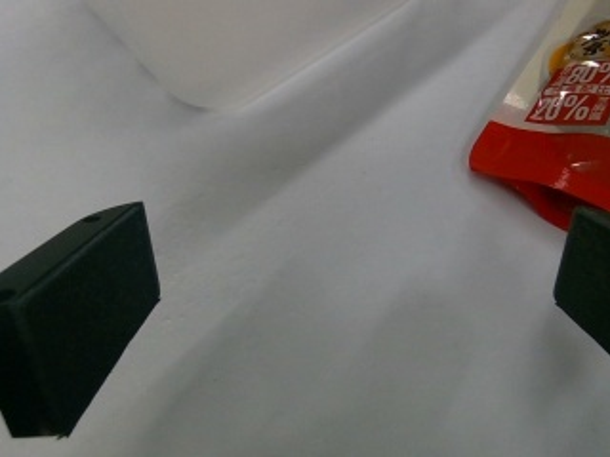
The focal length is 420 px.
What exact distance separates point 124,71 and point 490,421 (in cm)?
19.0

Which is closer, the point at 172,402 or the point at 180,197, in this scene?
the point at 172,402

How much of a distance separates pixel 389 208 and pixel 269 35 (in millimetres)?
73

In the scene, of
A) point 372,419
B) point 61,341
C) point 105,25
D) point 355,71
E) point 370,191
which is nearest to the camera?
point 61,341

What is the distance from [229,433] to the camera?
112 mm

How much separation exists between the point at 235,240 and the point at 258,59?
0.067 meters

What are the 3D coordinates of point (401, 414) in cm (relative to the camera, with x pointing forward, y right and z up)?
(10.8, 2.6, -4.9)

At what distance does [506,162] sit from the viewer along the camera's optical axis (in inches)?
4.96

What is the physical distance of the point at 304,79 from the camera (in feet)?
0.549

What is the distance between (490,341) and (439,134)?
0.245 feet

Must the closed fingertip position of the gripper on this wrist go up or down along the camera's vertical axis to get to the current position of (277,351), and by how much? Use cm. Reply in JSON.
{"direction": "down", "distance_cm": 3.3}

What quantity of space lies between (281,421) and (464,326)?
5.7 centimetres

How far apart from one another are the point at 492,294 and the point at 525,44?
109mm

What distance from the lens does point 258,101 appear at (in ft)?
0.541

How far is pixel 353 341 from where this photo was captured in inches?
4.66

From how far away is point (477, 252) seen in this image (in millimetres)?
126

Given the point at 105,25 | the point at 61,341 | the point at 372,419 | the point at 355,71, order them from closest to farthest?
the point at 61,341
the point at 372,419
the point at 355,71
the point at 105,25

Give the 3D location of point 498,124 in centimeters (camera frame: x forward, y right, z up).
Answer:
(13.6, 6.5, 3.5)

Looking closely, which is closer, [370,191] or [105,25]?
[370,191]

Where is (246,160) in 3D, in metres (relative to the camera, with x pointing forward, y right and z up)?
(0.152, -0.021, 0.025)

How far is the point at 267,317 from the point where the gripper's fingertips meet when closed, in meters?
0.039

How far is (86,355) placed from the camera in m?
0.068

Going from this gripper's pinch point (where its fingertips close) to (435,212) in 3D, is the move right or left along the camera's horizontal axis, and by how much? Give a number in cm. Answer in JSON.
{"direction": "right", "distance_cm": 2.7}

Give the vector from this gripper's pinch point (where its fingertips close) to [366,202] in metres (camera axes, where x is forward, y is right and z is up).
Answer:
(0.027, 0.005, 0.011)

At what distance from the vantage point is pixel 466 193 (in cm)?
13.5

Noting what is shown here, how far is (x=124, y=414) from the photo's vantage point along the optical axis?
0.118 m
